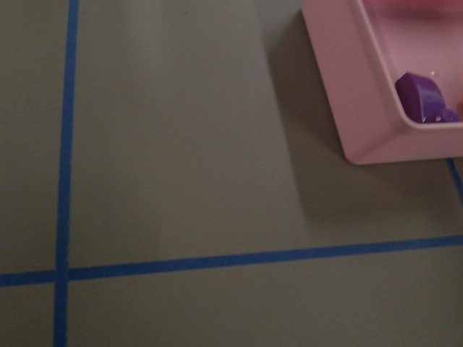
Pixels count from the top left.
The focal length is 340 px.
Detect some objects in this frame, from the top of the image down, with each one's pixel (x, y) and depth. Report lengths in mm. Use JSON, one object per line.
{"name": "pink plastic bin", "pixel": [362, 48], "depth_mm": 318}
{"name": "purple plastic toy", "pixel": [422, 101], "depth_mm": 356}

